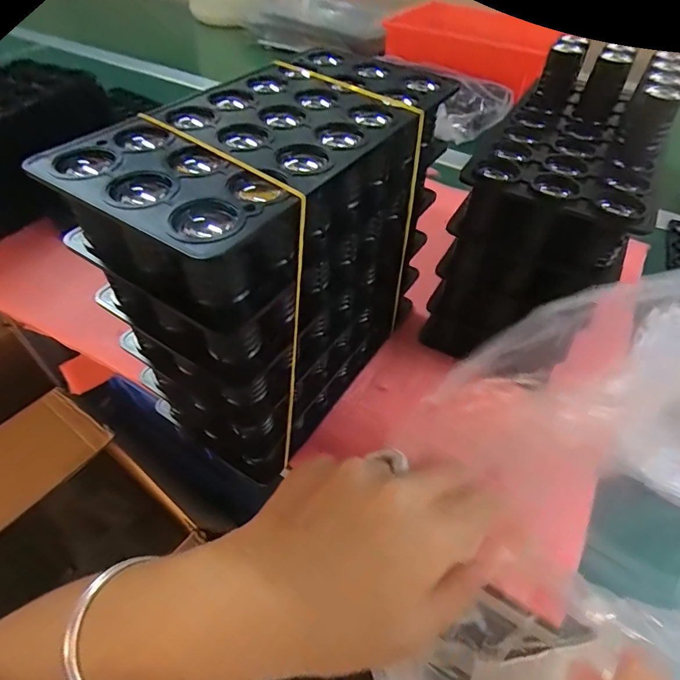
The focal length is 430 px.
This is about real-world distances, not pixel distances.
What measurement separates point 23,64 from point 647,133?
0.54 m

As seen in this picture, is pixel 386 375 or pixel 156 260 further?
pixel 386 375

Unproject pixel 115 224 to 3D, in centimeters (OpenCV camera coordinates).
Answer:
(-8.2, -4.2, 15.7)

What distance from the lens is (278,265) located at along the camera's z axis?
171 mm

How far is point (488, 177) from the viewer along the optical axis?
243mm

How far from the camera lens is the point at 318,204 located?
0.18 meters

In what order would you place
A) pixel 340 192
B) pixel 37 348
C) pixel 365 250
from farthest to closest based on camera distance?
1. pixel 37 348
2. pixel 365 250
3. pixel 340 192

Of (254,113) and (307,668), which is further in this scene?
(254,113)

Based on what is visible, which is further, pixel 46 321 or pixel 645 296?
pixel 46 321

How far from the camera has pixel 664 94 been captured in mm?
242

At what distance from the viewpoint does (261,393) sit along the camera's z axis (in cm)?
21.2

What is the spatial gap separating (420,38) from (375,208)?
651mm

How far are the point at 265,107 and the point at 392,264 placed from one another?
12.4cm

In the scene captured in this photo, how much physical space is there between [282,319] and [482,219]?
14.8cm

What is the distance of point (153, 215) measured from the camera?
5.71 inches

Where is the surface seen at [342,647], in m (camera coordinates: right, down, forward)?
(0.001, 0.118, 0.165)

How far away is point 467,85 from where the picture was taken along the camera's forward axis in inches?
22.59

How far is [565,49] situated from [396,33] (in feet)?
1.68

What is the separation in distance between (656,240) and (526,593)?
0.42 metres

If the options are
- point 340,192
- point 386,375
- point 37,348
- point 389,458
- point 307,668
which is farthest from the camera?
point 37,348

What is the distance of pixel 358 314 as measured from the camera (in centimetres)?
28.1

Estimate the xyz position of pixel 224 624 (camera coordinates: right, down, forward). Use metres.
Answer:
(-0.043, 0.107, 0.161)

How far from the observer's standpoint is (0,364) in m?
0.83
